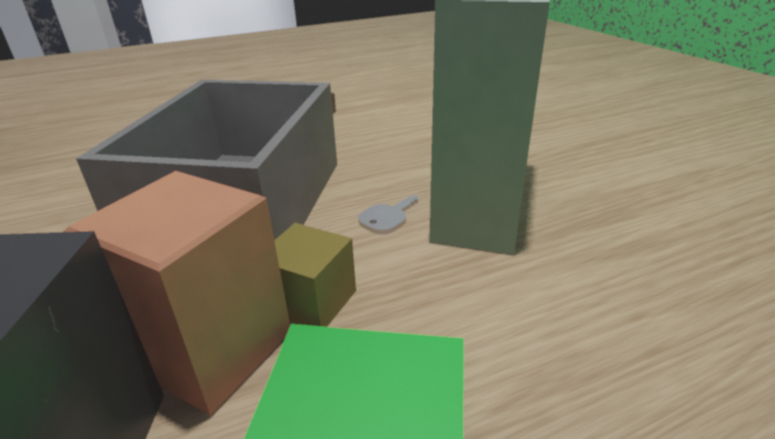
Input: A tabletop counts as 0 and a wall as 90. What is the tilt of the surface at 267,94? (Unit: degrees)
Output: 90 degrees.
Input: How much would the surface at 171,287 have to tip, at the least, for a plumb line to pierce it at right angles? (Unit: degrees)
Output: 90 degrees.
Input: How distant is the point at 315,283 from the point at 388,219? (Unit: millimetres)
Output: 86 millimetres.
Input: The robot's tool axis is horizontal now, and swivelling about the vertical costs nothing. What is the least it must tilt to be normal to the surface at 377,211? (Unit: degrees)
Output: 90 degrees.
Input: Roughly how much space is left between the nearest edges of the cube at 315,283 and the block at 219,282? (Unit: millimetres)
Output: 4 millimetres.
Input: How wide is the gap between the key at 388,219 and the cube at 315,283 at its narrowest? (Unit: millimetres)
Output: 44 millimetres.
